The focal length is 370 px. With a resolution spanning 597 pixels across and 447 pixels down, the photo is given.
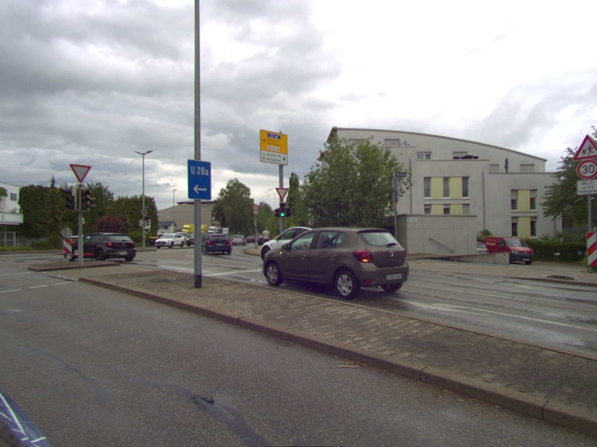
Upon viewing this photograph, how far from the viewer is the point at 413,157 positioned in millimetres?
38296

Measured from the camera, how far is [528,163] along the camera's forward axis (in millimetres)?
41140

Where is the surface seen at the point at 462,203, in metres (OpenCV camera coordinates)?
(17.07, -2.05, 38.39)

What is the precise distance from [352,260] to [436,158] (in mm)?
36914

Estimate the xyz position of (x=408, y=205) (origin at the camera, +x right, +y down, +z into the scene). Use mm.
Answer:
(11332, -1823, 38178)

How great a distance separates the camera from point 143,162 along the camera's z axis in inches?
1358

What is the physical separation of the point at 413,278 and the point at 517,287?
363cm

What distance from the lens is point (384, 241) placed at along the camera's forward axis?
7233 millimetres

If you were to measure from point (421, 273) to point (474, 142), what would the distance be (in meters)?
38.8

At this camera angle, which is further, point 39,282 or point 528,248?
point 528,248

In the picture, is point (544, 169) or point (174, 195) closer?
point (544, 169)

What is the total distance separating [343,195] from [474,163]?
2420 cm

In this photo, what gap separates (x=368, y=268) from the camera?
23.7ft

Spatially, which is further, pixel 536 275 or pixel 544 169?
pixel 544 169

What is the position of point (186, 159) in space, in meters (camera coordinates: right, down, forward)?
(-2.47, -1.36, 8.25)

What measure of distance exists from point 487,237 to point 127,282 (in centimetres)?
2979

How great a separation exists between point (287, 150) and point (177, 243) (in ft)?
86.3

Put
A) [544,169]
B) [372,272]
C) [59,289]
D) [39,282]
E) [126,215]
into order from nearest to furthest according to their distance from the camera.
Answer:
1. [372,272]
2. [59,289]
3. [39,282]
4. [544,169]
5. [126,215]

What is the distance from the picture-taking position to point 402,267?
23.7ft

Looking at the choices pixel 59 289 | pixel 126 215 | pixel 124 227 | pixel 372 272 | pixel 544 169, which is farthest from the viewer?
pixel 126 215

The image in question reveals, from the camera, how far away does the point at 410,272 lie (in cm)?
727

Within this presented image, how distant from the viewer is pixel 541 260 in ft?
109

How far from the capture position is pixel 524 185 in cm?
3859
